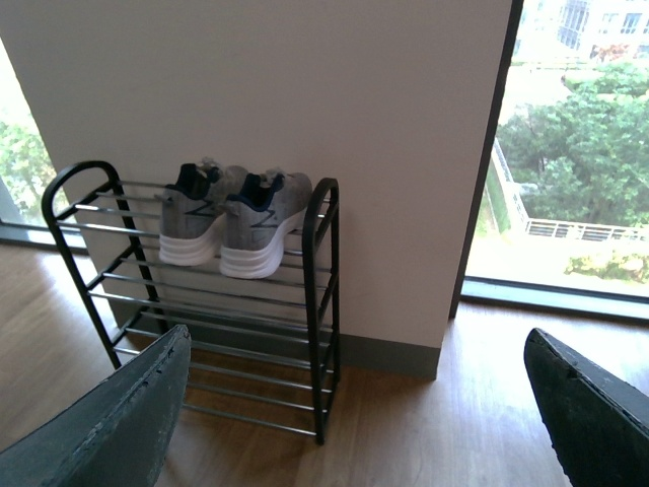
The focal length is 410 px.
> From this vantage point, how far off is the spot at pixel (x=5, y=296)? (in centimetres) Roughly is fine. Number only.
135
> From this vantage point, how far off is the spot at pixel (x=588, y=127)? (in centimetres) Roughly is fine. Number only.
94
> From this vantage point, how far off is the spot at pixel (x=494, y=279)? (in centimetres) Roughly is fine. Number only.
122
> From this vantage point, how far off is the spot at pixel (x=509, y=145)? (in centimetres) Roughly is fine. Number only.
100
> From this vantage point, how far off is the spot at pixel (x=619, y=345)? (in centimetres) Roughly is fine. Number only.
107
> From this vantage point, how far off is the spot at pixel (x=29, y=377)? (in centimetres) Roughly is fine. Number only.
108
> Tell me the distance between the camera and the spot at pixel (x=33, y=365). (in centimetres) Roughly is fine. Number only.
111
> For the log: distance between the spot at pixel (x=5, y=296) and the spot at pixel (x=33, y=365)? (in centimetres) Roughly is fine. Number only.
40
